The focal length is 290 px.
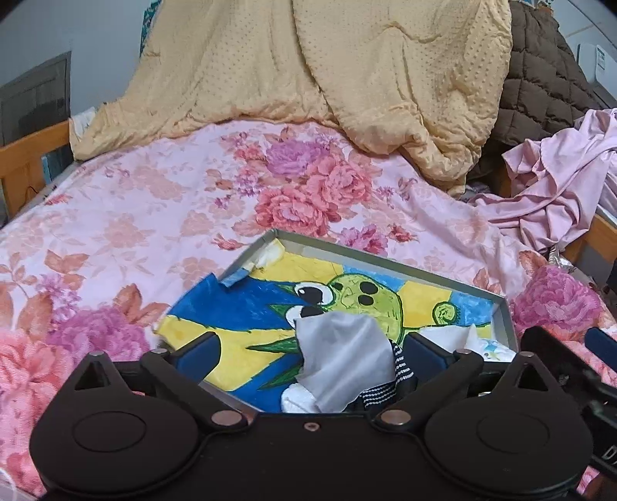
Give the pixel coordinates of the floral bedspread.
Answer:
(154,216)

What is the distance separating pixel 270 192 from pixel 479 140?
49.1 cm

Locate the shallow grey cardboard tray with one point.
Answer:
(390, 258)

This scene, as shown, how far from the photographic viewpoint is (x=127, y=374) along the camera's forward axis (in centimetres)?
7.9

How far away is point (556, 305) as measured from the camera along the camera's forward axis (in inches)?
10.61

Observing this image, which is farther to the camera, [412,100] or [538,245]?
[412,100]

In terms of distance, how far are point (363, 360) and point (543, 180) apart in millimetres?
477

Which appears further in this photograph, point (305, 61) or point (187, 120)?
point (305, 61)

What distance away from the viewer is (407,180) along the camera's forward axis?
537mm

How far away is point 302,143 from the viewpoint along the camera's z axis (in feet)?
1.934

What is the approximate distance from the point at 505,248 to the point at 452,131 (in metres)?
0.328

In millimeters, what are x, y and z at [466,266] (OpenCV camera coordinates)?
(246, 0, 416)

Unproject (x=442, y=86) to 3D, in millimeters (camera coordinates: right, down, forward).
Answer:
(341, -470, 593)

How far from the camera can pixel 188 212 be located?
438 mm

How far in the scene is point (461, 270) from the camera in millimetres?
413

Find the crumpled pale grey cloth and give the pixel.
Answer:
(341, 357)

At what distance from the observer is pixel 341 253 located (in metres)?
0.398

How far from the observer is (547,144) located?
42.2 centimetres

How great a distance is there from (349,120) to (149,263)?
500 mm

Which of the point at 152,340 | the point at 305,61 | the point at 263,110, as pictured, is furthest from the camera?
the point at 305,61
